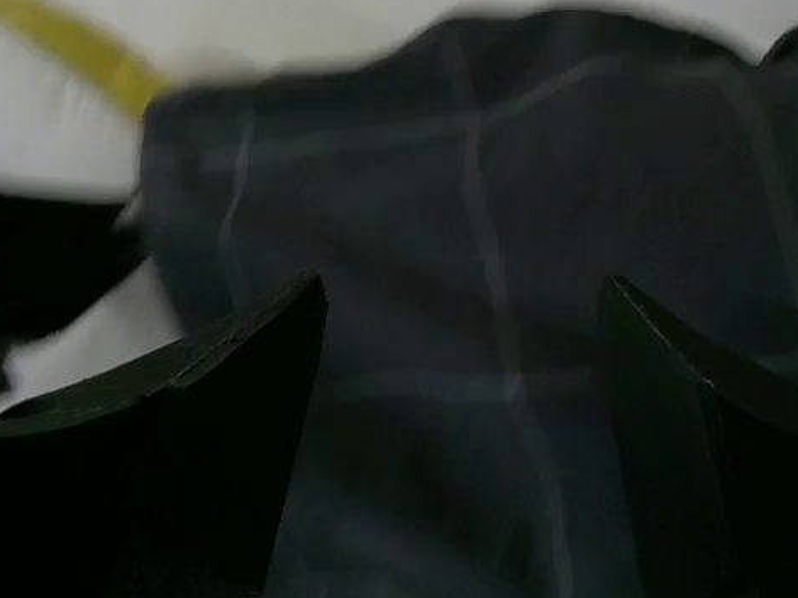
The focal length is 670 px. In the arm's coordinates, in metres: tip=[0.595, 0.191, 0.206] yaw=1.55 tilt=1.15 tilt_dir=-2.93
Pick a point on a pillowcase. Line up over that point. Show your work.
Pillowcase: at (520, 175)
Going straight down, the gripper lands at: (652, 321)
Error right in the picture ≈ -0.040 m
Error up in the picture ≈ 0.059 m
Picture right, in the arm's axes = (cos(yaw), sin(yaw)) = (cos(1.55), sin(1.55)) = (0.021, 1.000)
Picture up, in the arm's axes = (-sin(yaw), cos(yaw)) = (-1.000, 0.021)
Move = error right × picture right + error up × picture up = -0.040 × (0.021, 1.000) + 0.059 × (-1.000, 0.021) = (-0.060, -0.039) m
Target = tip + move = (0.595, 0.191) + (-0.060, -0.039) = (0.535, 0.152) m
Distance to move = √((-0.060)² + (-0.039)²) = 0.072 m
Lined up before moving (within 0.02 m)? 0.072 ≥ 0.02, so no
